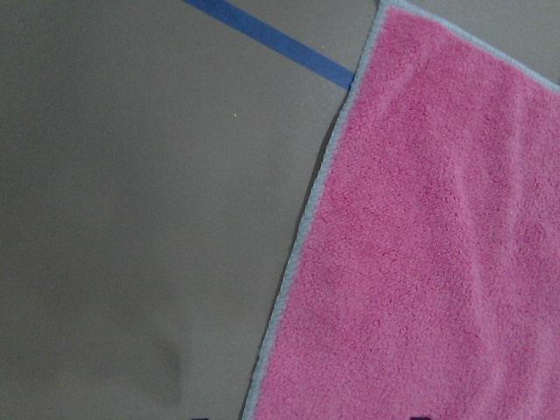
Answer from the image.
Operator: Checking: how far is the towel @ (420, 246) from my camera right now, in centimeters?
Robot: 20.7
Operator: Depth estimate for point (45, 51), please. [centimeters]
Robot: 16.6
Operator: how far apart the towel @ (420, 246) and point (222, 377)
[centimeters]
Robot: 11.5
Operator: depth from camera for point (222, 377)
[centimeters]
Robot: 17.7
